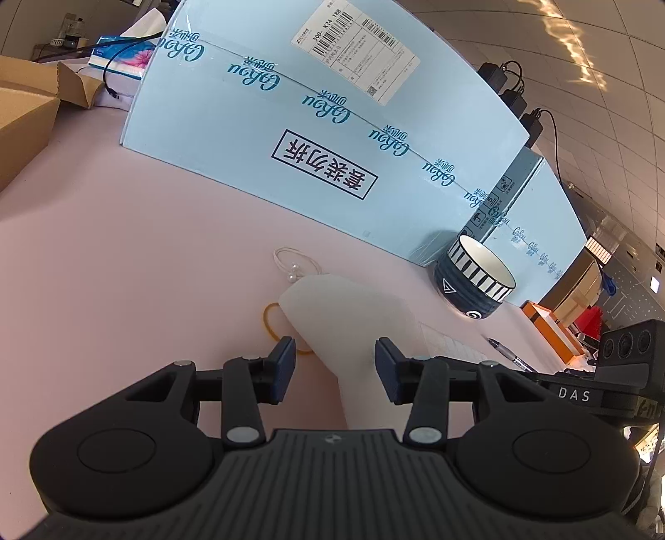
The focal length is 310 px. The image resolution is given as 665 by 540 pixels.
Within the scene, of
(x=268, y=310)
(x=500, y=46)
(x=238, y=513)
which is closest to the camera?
(x=238, y=513)

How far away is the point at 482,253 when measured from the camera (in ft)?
1.466

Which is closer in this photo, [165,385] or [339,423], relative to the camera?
[165,385]

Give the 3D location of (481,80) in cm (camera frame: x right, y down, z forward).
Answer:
(19.0, -24.2, 31.0)

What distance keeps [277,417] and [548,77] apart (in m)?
3.994

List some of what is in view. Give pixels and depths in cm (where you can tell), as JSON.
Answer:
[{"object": "pink table", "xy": [125, 270], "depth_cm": 16.0}, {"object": "big blue box", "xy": [249, 125], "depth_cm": 29.8}, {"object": "yellow rubber band", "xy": [268, 327]}, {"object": "shopping bag", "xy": [353, 308]}, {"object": "clear looped cord", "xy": [291, 254]}]

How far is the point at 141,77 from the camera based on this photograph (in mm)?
359

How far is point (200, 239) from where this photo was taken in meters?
0.229

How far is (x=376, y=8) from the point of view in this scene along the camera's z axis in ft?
0.786

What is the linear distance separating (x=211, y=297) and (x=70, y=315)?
9.3 centimetres

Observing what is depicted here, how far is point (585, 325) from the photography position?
120.7 centimetres

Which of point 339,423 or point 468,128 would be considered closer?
point 339,423

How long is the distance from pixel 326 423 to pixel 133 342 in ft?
0.364

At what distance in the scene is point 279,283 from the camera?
0.243m

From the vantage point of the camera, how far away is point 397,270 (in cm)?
40.8

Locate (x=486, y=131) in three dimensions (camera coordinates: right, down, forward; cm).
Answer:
(20.9, -19.0, 35.8)

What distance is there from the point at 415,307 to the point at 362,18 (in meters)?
0.328

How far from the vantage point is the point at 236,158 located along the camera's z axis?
31.6cm
